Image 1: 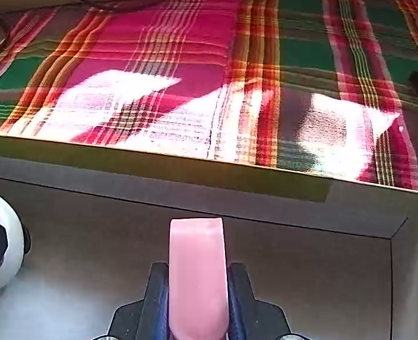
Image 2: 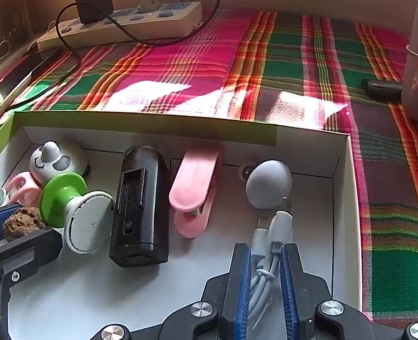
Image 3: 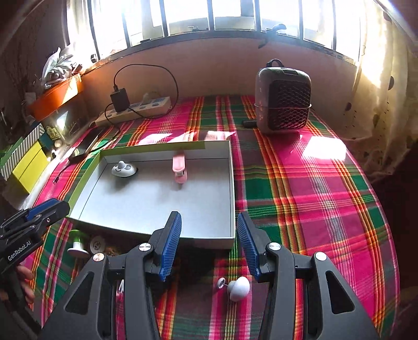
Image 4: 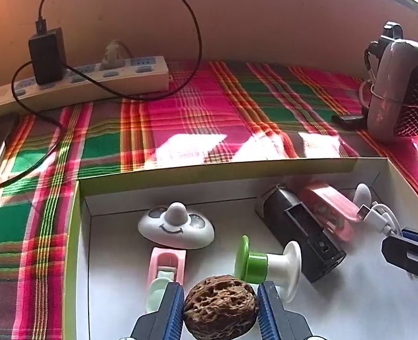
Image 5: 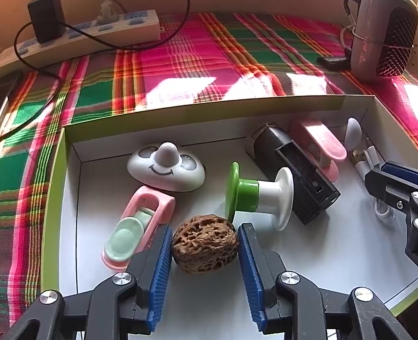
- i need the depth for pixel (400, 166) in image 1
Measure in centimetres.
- 16.7 cm.
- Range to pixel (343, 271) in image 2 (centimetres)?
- 10.5 cm.
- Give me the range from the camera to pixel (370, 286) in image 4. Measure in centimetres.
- 15.3 cm.
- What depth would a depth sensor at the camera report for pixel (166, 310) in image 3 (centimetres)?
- 11.6 cm.
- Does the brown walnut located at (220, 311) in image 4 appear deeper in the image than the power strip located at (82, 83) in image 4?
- No.
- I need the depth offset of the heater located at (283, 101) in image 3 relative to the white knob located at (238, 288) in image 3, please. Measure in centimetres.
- 12.4 cm.
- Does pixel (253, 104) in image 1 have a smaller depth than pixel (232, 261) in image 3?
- No.
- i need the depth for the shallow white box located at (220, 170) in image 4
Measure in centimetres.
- 18.1 cm.
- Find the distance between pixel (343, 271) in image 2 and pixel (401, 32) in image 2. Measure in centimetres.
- 40.0 cm.
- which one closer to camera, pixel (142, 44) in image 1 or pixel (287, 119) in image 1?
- Pixel (287, 119) in image 1.
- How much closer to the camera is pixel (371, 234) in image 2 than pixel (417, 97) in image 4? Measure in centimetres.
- 11.9 cm.
